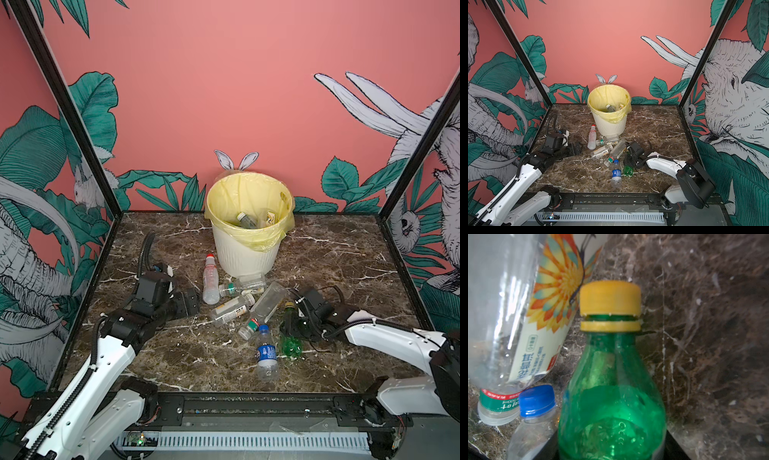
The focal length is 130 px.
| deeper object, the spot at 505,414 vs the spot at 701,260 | spot at 505,414 |
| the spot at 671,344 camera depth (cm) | 9.9 |
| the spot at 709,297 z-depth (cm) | 8.8 |
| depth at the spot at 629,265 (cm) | 9.9 |
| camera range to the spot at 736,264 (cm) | 8.2 |
